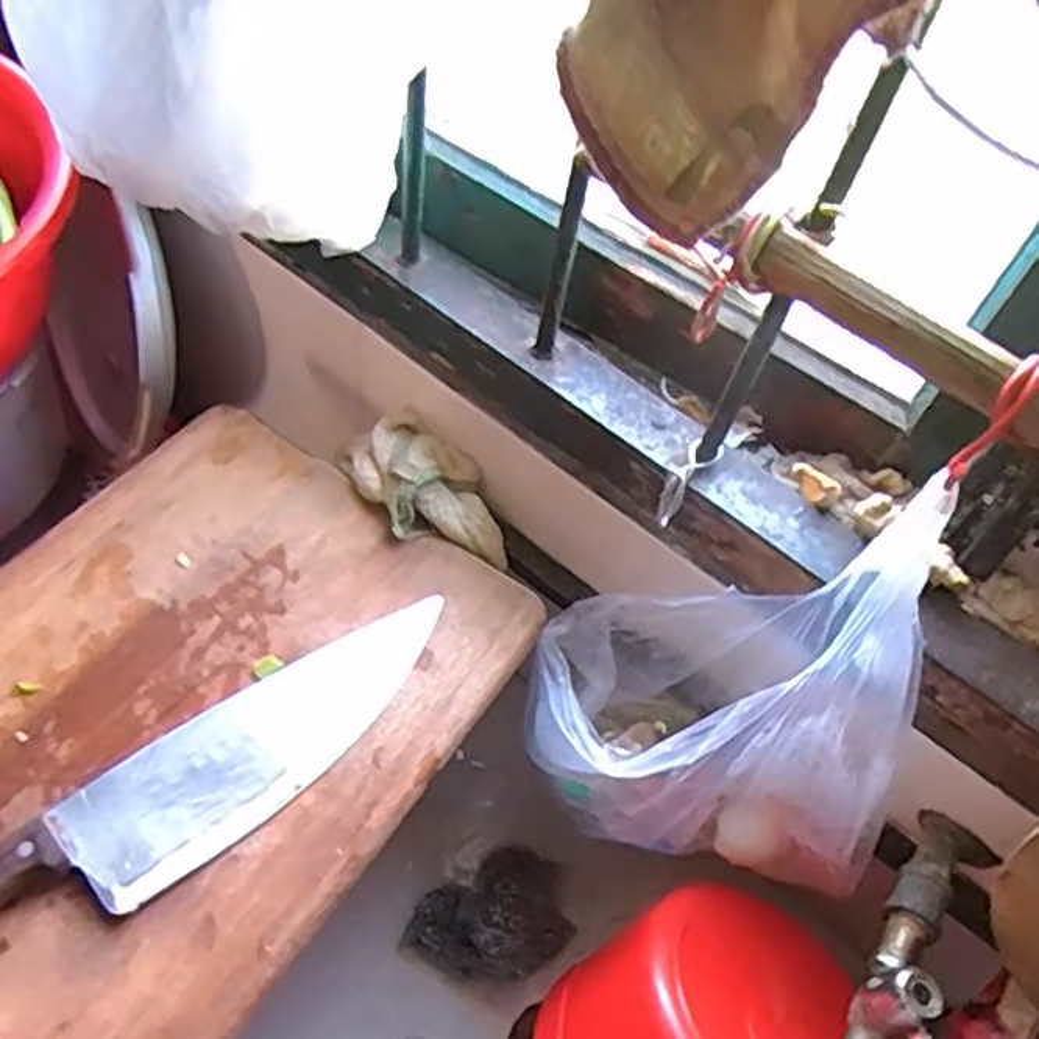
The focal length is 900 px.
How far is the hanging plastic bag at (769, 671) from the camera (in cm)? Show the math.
Edge pixels: (529, 684), (917, 682)
Actual span ~ 21.7 cm
Span in pixels = sqrt((917 - 529)**2 + (684 - 682)**2) = 388 px
Distance = focal length * actual span / span in pixels = 900 * 21.7 / 388 = 50.3 cm
